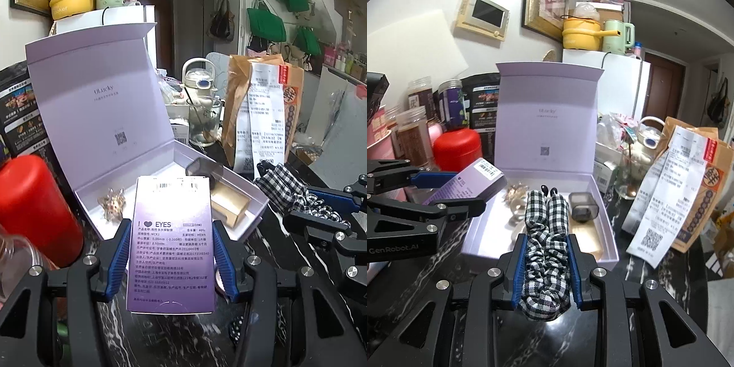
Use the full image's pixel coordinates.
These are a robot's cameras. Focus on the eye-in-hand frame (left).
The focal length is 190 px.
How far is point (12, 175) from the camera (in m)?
0.160
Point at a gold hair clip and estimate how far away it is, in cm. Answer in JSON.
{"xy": [112, 203], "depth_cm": 28.7}
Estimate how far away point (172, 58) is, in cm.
333.5
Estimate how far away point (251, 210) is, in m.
0.299
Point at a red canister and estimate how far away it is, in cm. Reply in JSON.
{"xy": [29, 210], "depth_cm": 15.7}
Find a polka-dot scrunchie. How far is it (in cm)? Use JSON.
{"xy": [237, 324], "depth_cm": 16.5}
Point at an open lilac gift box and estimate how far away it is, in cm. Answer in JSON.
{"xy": [180, 163], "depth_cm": 39.7}
